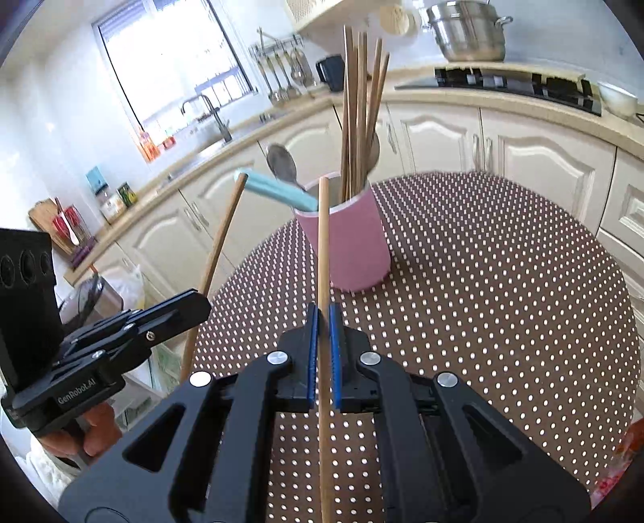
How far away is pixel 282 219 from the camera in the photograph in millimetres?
1286

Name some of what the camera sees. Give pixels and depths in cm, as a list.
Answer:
- stick [323, 241]: 13.4 cm
- cup [354, 250]: 24.3 cm

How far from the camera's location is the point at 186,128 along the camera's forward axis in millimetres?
1334

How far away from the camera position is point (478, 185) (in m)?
0.33

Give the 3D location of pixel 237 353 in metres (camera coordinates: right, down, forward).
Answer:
(-0.102, 0.124, 0.263)

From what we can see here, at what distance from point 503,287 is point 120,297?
1.18 meters

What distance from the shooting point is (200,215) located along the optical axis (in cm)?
106.6

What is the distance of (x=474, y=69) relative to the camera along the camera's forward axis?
1.739ft

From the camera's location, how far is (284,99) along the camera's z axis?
4.886 ft

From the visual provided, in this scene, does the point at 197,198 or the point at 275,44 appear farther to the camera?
the point at 275,44

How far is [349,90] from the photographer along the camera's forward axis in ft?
0.60

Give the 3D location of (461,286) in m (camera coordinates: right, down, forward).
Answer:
(0.142, 0.039, 0.226)

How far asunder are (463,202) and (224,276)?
1218 millimetres

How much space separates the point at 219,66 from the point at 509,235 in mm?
1917

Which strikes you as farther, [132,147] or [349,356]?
[132,147]

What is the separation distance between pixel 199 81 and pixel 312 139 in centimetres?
101.6

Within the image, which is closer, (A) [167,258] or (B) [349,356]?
(B) [349,356]

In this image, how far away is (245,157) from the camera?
3.482 ft
